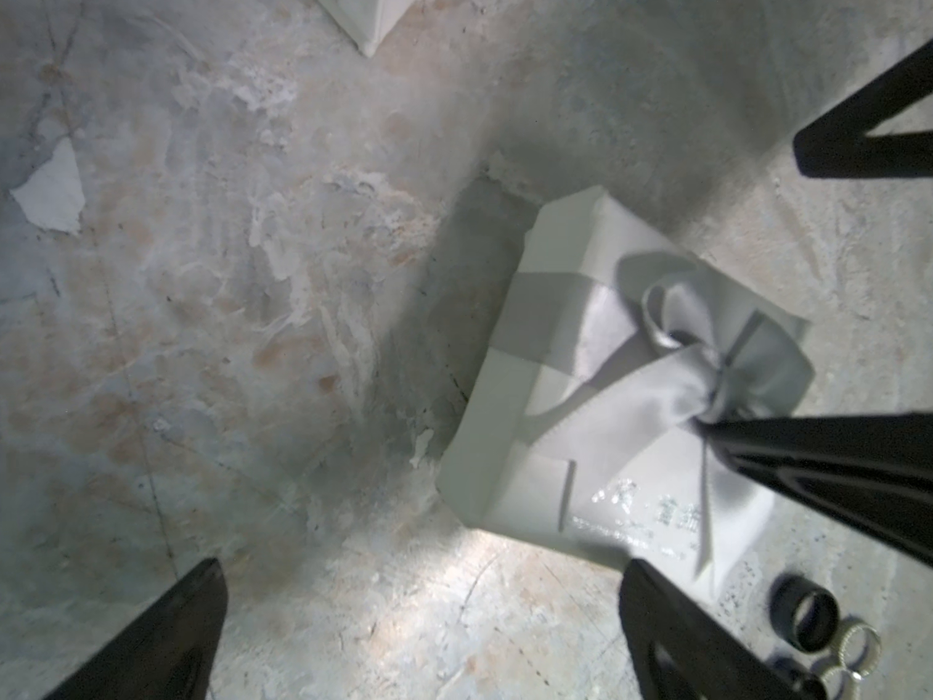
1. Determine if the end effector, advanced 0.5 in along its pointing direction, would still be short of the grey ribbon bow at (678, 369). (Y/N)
Y.
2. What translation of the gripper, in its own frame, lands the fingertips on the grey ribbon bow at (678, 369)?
Right by 2.4 in; up by 1.4 in; forward by 1.0 in.
